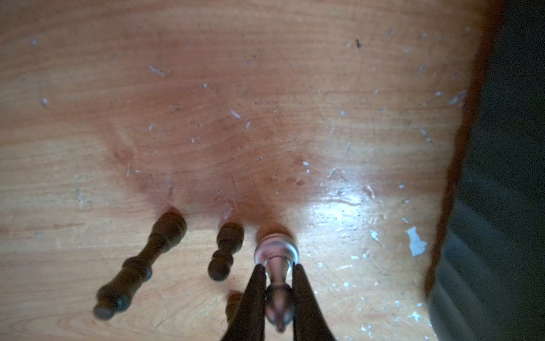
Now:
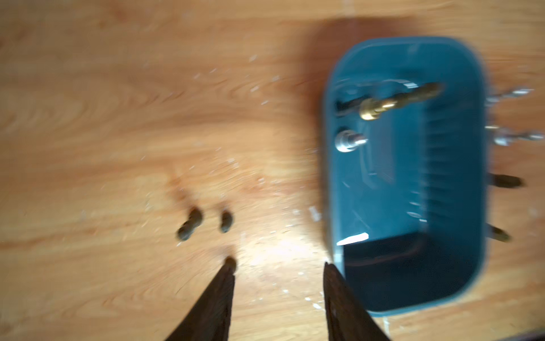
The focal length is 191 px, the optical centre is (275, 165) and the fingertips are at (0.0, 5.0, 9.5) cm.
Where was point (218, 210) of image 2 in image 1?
[214, 217]
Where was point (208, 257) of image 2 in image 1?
[200, 289]
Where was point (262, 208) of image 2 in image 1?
[301, 223]
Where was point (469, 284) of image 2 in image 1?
out of view
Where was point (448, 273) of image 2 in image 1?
out of view
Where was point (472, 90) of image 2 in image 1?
out of view
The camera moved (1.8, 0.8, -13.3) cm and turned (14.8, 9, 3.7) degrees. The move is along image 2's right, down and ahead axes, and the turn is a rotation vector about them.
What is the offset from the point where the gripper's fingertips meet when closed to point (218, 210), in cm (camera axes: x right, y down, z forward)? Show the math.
Match in image 1: (214, 217)
Lens distortion: small
Without the rotation = (214, 217) rotated by (-14.8, -9, -3.7) degrees = (175, 288)
Shift in y = 288 - 210 = 78 px
Pixels from centre = 288 - 165 = 123 px
Depth = (focal length * move down - pixels from centre * move ahead) / shift = (191 * 0.8 - 123 * (-13.3)) / 78 = (152.8 - (-1635.9)) / 78 = 1788.7 / 78 = 22.9 cm
Right of the camera ~ -6.9 cm
Down from the camera ~ 5.1 cm
From the fingertips = (right, down, depth) - fingertips = (-6.9, 5.1, 22.9) - (0.0, 5.0, 9.5) = (-6.9, 0.1, 13.4) cm
Between the fingers? no
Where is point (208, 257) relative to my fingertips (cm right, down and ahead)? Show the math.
Match in image 1: (200, 289)
Lens distortion: small
Without the rotation = (200, 289) rotated by (-14.8, -9, -3.7) degrees = (149, 402)
Shift in y = 402 - 257 = 145 px
Pixels from centre = 402 - 165 = 237 px
Depth = (focal length * move down - pixels from centre * move ahead) / shift = (191 * 0.8 - 237 * (-13.3)) / 145 = (152.8 - (-3152.1)) / 145 = 3304.9 / 145 = 22.8 cm
Right of the camera ~ -8.1 cm
Down from the camera ~ 10.4 cm
From the fingertips = (right, down, depth) - fingertips = (-8.1, 10.4, 22.8) - (0.0, 5.0, 9.5) = (-8.1, 5.4, 13.3) cm
Between the fingers? no
